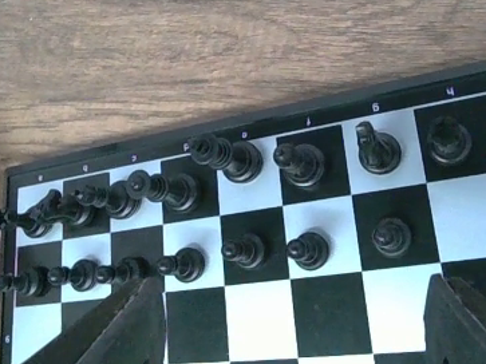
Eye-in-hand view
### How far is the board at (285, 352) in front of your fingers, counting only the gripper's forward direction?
About 8.4 cm.

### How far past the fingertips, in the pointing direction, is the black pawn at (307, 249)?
Approx. 9.6 cm.

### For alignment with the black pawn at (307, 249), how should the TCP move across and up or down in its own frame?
Right 0.6 cm, down 6.3 cm.

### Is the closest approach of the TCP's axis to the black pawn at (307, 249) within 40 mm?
No.

